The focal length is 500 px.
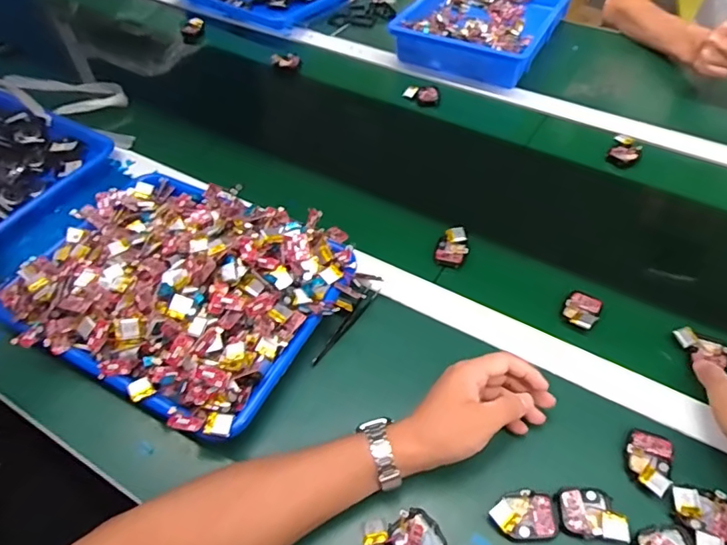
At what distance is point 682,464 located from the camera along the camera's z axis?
425mm

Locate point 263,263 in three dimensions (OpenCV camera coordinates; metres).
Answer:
(-0.100, -0.009, 0.511)

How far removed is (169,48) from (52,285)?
892mm

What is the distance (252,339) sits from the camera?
0.486 meters

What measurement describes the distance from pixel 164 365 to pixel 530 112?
1.997ft

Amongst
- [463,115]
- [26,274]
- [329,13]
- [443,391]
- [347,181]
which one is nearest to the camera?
[443,391]

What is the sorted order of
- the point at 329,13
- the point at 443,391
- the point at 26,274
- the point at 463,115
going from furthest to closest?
the point at 329,13 > the point at 463,115 > the point at 26,274 > the point at 443,391

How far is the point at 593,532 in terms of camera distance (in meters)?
0.391

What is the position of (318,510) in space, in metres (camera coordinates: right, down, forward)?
(-0.036, 0.189, 0.399)

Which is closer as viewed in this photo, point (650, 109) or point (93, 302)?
point (93, 302)

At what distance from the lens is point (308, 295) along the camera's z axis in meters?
0.521

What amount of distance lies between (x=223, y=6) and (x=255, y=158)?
0.295m

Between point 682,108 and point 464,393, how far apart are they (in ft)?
2.259

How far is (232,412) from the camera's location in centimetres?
45.7

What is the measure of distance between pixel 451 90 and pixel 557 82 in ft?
0.632

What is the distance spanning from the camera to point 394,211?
4.024ft

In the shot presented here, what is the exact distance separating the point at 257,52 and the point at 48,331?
2.275 feet

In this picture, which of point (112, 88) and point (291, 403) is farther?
point (112, 88)

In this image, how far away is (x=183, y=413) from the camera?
45.5 cm

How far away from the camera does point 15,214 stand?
25.10 inches

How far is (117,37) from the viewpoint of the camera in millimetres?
1217

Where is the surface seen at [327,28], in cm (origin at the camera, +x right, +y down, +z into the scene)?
(-6.9, -47.8, 98.1)
